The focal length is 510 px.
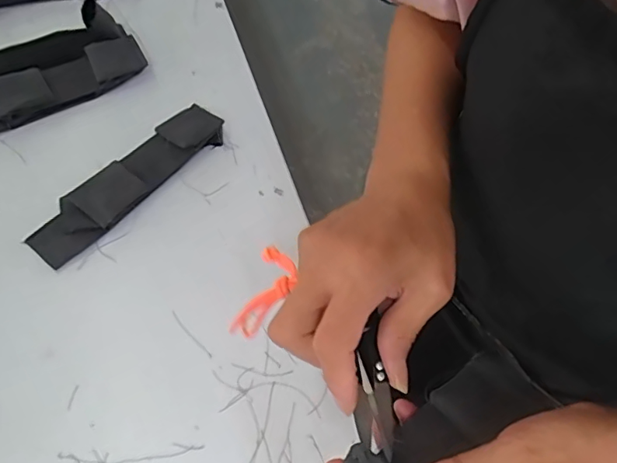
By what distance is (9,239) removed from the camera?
0.433 m

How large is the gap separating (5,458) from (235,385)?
0.162 meters

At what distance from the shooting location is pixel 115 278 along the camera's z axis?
0.419m

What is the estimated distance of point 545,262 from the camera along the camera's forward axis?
26.1 cm

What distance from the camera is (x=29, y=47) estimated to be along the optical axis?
1.724 ft

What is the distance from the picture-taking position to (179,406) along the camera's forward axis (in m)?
0.372

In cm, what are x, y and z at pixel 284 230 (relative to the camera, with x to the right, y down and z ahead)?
(-2.1, -0.1, 45.0)

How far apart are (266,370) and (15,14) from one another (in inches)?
19.13

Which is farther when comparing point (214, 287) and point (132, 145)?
point (132, 145)

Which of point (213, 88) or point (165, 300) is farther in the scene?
point (213, 88)

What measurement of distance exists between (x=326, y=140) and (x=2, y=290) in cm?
114.2

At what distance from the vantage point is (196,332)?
0.401m

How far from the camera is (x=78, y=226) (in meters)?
0.430

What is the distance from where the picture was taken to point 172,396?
1.235 feet

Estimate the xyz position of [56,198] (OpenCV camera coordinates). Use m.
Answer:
(-0.222, -0.029, 0.446)

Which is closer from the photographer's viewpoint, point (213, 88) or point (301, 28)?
point (213, 88)

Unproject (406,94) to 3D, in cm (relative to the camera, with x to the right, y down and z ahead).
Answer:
(6.3, -8.7, 32.3)

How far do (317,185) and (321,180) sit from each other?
0.022m

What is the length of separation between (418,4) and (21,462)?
1.335 feet

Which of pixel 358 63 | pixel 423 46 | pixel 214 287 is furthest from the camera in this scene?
pixel 358 63

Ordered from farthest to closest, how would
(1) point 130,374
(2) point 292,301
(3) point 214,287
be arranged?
(3) point 214,287
(1) point 130,374
(2) point 292,301

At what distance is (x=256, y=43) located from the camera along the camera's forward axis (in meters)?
1.456

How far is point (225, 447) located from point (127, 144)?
28.1 cm
